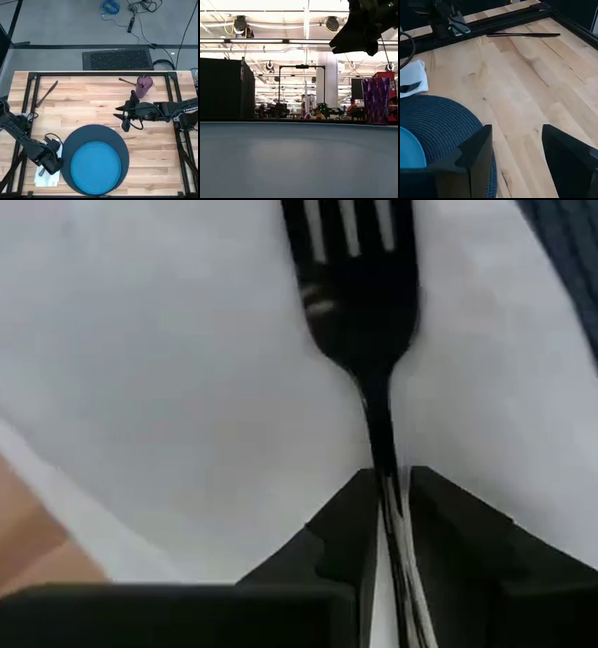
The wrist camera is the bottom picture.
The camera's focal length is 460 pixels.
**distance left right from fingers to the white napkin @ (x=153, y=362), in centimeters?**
Left 5.6 centimeters

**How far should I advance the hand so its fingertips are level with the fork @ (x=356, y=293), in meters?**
0.006 meters

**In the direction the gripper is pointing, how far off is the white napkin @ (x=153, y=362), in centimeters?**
0.6 centimeters

